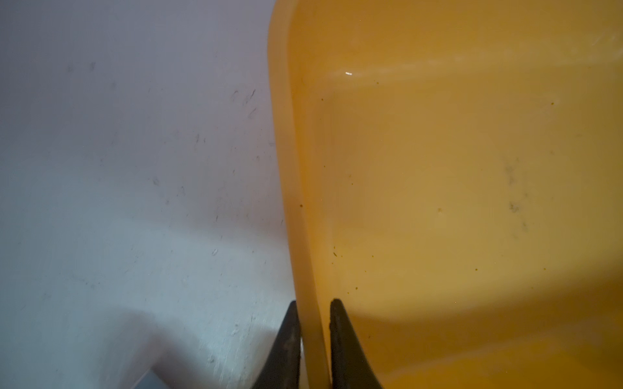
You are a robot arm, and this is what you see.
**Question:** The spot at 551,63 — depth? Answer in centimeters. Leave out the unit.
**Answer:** 16.7

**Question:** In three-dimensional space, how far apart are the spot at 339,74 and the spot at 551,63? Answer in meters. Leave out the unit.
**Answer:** 0.166

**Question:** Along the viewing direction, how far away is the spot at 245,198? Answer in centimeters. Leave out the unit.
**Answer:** 14.9

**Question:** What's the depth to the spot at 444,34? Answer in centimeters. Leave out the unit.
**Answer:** 14.7

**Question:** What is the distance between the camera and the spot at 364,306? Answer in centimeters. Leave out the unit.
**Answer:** 15.0

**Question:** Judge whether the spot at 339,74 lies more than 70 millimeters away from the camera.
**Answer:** yes

